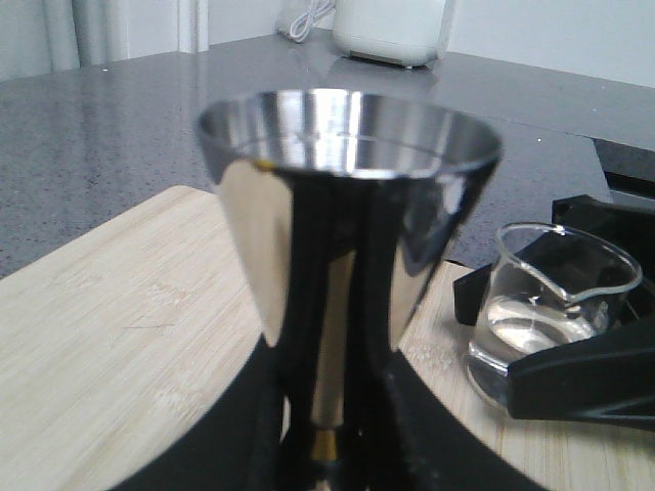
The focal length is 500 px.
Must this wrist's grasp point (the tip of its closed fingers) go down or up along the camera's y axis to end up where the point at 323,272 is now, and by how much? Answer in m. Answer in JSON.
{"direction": "up", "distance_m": 0.027}

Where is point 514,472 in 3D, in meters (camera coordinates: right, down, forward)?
(0.022, 0.029, 0.060)

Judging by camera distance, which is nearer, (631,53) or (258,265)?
(258,265)

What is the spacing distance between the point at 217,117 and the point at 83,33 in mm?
666

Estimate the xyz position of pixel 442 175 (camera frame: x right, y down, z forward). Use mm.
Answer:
(14, -6, 62)

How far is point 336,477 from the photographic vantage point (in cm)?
8.5

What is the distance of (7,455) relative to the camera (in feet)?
0.51

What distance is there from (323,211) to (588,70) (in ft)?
4.08

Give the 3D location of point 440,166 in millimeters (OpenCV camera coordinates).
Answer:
(24, -12, 107)

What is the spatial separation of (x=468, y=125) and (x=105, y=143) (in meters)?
0.40

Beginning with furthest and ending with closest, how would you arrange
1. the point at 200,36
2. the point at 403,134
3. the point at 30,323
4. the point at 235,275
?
1. the point at 200,36
2. the point at 235,275
3. the point at 30,323
4. the point at 403,134

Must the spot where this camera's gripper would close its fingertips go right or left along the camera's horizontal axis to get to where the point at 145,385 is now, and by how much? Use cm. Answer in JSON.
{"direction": "left", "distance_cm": 6.6}

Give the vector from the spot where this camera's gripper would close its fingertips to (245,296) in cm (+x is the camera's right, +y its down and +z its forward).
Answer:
(-3.9, 0.1, 12.4)

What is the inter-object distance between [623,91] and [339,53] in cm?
56.8

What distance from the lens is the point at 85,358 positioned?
194 millimetres

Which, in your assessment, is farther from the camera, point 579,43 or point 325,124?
point 579,43

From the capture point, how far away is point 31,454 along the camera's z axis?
157 millimetres

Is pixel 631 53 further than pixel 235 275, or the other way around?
pixel 631 53

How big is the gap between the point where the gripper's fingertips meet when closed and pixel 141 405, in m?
0.10

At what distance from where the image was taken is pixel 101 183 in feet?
1.20

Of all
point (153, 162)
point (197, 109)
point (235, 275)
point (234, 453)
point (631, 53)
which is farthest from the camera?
point (631, 53)

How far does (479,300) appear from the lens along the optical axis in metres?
0.22

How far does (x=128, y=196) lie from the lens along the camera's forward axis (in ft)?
1.16

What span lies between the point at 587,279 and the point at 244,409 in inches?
6.62

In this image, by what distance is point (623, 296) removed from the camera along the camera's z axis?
179 millimetres

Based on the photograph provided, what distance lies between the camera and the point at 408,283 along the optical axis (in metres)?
0.07

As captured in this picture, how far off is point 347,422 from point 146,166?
1.192 ft
